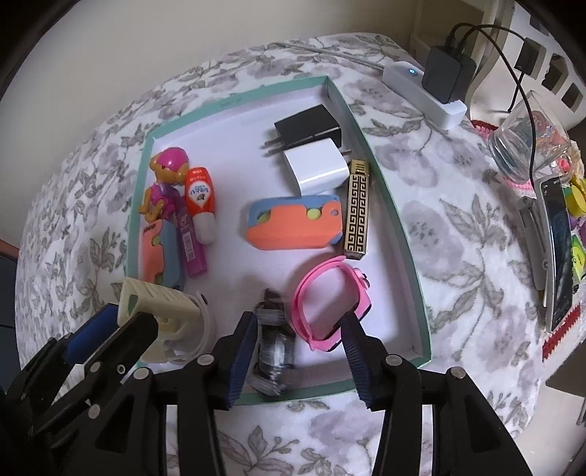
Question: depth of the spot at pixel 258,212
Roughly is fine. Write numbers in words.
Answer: Seventeen centimetres

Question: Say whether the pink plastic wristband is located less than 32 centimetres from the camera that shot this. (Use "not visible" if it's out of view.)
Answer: Yep

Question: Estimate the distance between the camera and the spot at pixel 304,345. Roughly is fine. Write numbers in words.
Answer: Sixteen centimetres

